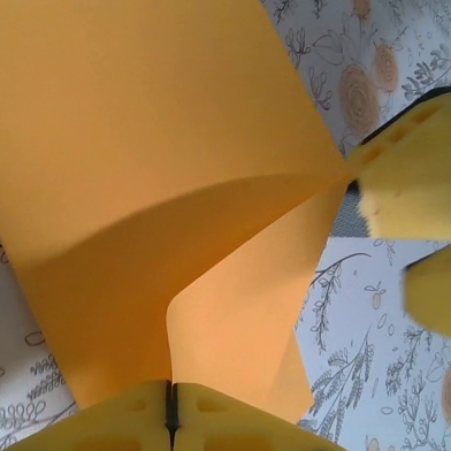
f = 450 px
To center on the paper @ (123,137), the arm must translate left.
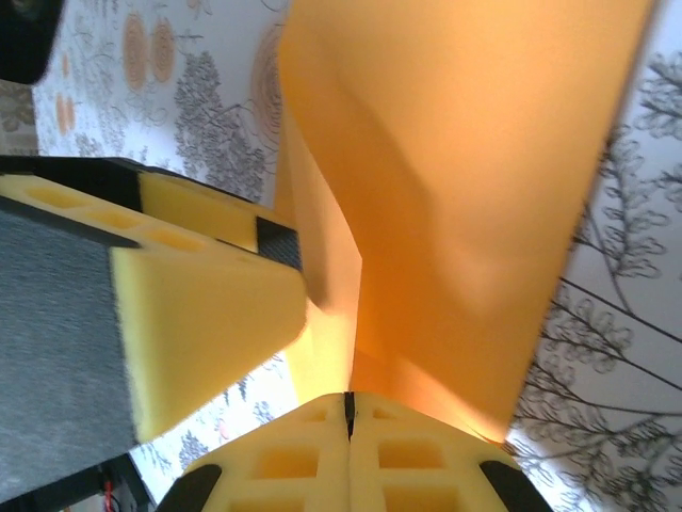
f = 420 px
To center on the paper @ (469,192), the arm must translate right.
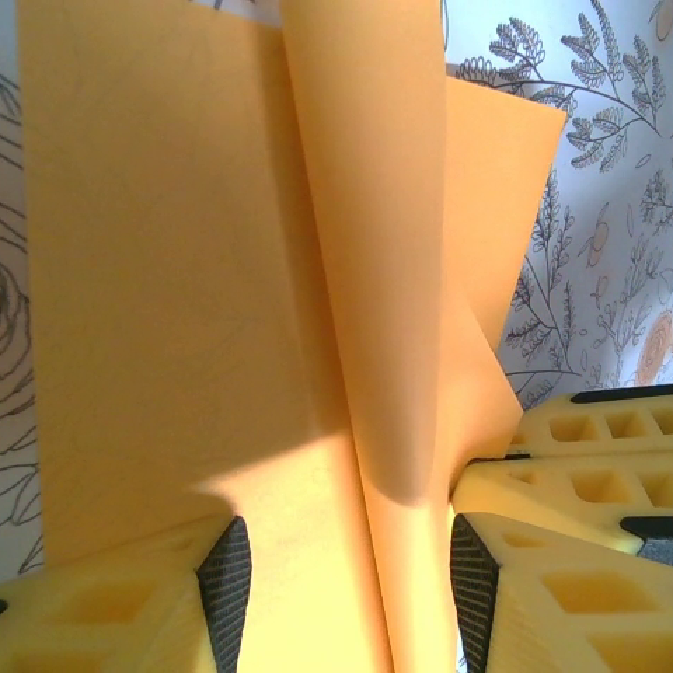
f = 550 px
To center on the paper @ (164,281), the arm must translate left.
